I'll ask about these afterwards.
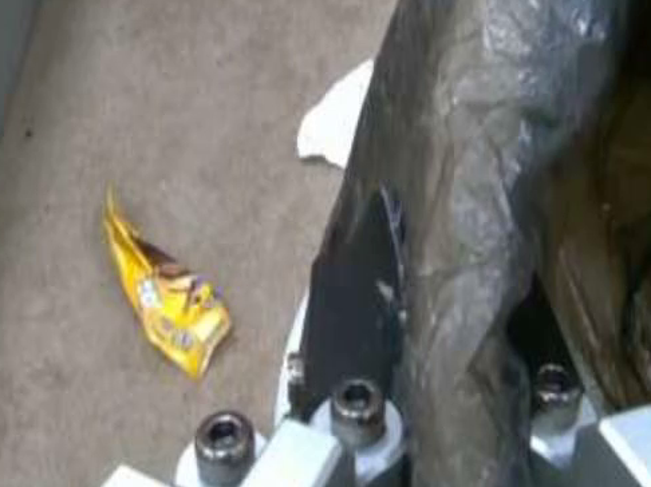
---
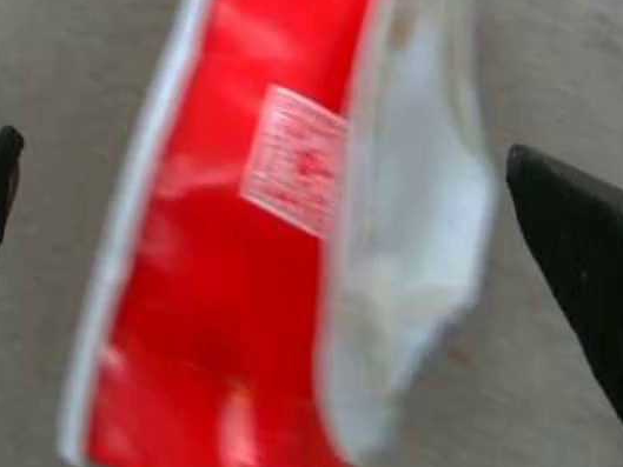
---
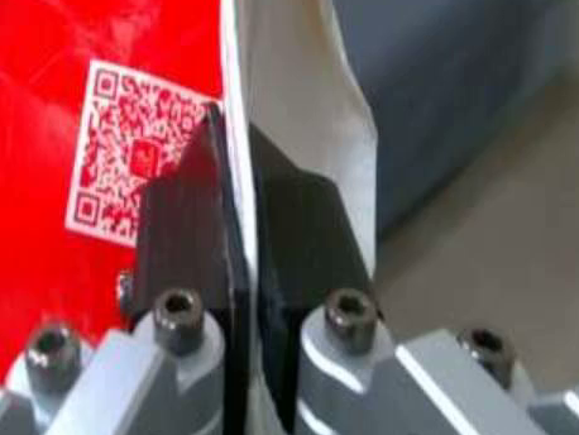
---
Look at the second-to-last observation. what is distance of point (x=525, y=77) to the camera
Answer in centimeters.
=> I'd estimate 17.9 cm.
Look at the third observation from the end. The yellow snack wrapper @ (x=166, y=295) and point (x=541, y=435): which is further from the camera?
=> Farther: the yellow snack wrapper @ (x=166, y=295)
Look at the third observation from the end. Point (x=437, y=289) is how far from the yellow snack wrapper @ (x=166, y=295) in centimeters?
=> Straight line: 56.2 cm.
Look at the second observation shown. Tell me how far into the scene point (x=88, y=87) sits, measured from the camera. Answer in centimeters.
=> It's roughly 15.7 cm from the lens.
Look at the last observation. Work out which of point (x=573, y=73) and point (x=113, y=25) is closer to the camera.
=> Looks like point (x=113, y=25).
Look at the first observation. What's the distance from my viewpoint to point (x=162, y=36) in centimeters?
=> 90.1 cm or so.
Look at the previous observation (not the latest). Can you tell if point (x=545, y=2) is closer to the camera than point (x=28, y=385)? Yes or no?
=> no
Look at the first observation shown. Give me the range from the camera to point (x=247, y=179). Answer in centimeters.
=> I'd say 74.5 cm.
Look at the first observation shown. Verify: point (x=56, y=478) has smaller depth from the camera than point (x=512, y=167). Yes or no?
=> no
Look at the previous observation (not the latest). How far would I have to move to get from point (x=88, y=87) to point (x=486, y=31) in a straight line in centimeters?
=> About 11.8 cm, straight-line.
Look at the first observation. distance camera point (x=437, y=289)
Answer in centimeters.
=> Estimated at 9.7 cm.
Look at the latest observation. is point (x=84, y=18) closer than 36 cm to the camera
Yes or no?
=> yes
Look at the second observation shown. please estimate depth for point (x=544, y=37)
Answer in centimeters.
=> Around 18.1 cm.
